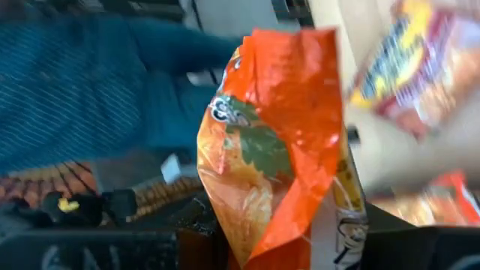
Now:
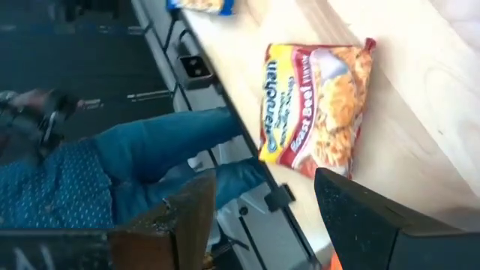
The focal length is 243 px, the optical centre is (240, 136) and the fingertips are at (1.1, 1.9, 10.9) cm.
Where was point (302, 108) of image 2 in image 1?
[422, 64]
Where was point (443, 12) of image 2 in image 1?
out of view
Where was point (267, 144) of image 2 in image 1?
[362, 89]
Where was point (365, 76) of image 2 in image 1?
out of view
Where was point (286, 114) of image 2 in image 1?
[401, 66]
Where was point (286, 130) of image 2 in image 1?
[394, 81]
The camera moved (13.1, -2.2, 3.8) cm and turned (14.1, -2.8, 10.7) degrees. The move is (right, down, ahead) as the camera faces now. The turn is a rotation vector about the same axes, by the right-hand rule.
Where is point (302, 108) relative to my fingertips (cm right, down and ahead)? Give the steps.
Same point in image 1: (422, 64)
Lens distortion: small
Without the rotation = (422, 64) rotated by (-14.1, 2.8, -10.7) degrees = (419, 92)
Disparity in x = 419 - 302 = 117 px
Pixels from centre = 419 - 240 = 179 px
Depth = (focal length * move right - pixels from centre * move ahead) / disparity = (243 * 13.1 - 179 * 3.8) / 117 = (3183.3 - 680.2) / 117 = 2503.1 / 117 = 21.4 cm
Right of the camera = (x - centre x) * depth / focal length = (302 - 240) * 21.4 / 243 = 5.5 cm
Down from the camera = (y - centre y) * depth / focal length = (108 - 136) * 21.4 / 243 = -2.5 cm
From the fingertips = (right, down, depth) - fingertips = (5.5, -2.5, 21.4) - (1.1, 1.9, 10.9) = (4.4, -4.4, 10.5) cm
Between the fingers? no
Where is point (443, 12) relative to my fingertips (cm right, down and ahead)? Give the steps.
Same point in image 1: out of view, so can't triangulate
Depth ≈ 15.0 cm
Right of the camera ≈ 12.7 cm
Down from the camera ≈ -7.8 cm
From the fingertips = (right, down, depth) - fingertips = (12.7, -7.8, 15.0) - (1.1, 1.9, 10.9) = (11.6, -9.7, 4.1) cm
Between the fingers? no
